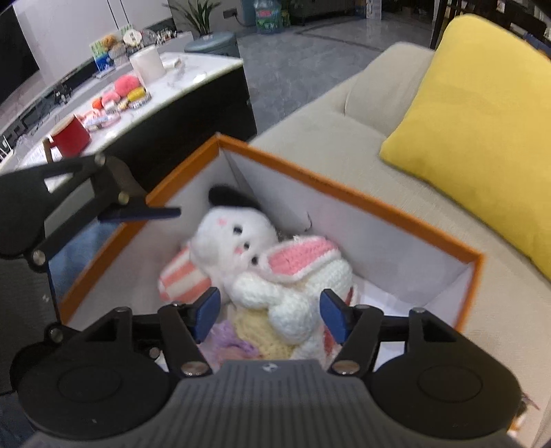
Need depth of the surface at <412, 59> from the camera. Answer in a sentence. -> Along the camera's viewing axis, the surface at <412, 59> is 0.337 metres out.
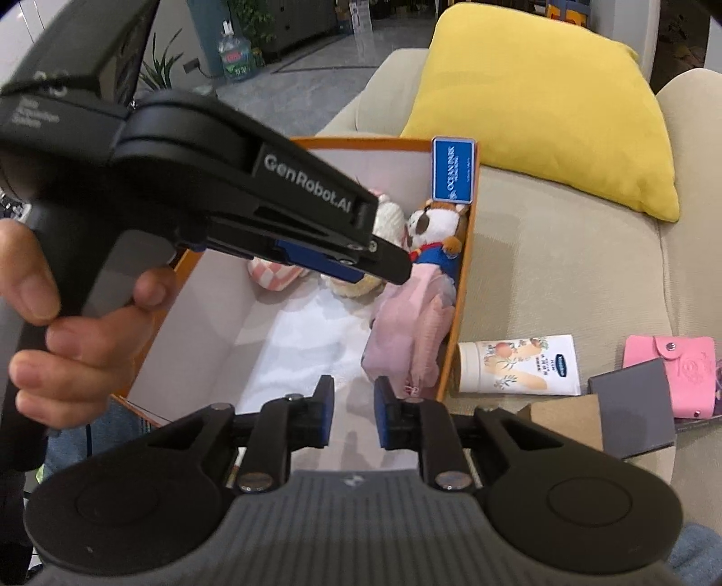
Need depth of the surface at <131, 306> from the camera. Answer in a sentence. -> Along the camera's viewing axis, the surface at <131, 306> is 0.109 metres out.
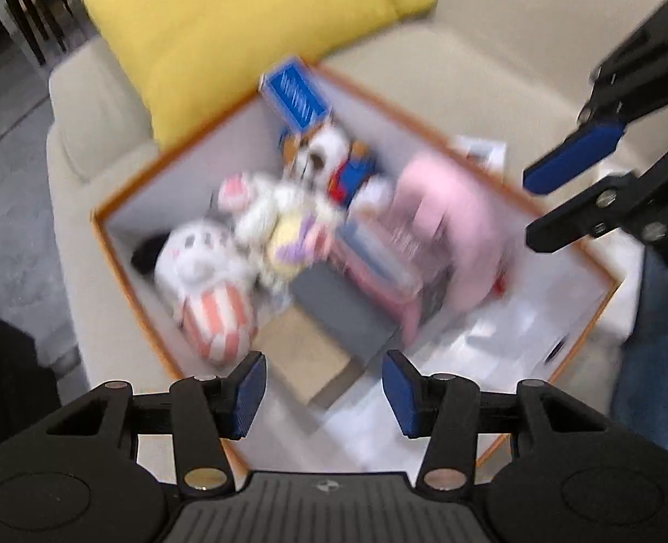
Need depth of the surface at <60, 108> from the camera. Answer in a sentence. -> Along the camera's viewing axis, the surface at <60, 108> is 0.441 metres out.
